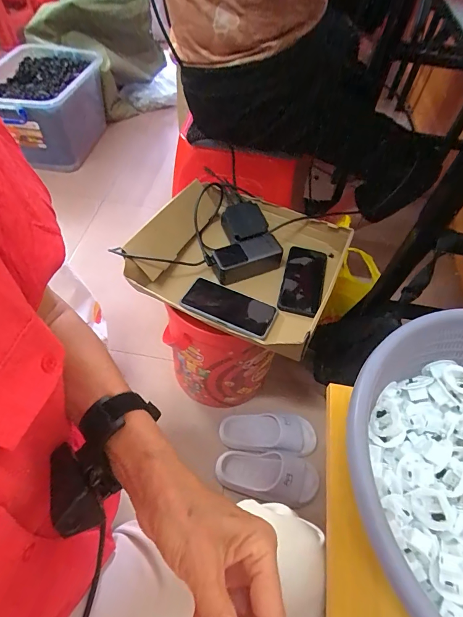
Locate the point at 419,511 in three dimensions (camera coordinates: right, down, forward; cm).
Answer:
(16.1, 17.4, 30.5)

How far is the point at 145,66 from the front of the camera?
1574 mm

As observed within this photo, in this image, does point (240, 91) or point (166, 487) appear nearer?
point (166, 487)

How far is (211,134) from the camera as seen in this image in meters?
0.686

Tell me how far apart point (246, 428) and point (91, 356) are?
62.9 cm

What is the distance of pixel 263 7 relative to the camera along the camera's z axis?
48.4 cm

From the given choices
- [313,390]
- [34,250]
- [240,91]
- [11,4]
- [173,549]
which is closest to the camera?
[173,549]

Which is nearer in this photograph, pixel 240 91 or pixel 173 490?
pixel 173 490

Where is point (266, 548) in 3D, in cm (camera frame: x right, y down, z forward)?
(2.1, 14.5, 21.6)

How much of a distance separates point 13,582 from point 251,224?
61.1 cm

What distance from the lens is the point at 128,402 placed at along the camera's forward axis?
278 millimetres

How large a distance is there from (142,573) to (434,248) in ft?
2.022

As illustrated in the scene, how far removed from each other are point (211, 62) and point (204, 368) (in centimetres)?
54.1

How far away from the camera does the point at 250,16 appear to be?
1.653 feet

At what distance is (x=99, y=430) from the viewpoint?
271 mm

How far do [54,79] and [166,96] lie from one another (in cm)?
45.4

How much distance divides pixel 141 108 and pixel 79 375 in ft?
5.217

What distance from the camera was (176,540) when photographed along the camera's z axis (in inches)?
8.15

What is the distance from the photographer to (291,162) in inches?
28.58

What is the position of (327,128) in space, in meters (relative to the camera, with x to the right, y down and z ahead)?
(0.191, -0.359, 0.713)

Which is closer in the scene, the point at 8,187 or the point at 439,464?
the point at 8,187

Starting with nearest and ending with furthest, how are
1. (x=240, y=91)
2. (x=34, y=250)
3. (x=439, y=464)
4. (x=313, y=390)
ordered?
(x=34, y=250) < (x=439, y=464) < (x=240, y=91) < (x=313, y=390)

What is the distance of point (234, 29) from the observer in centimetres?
52.1
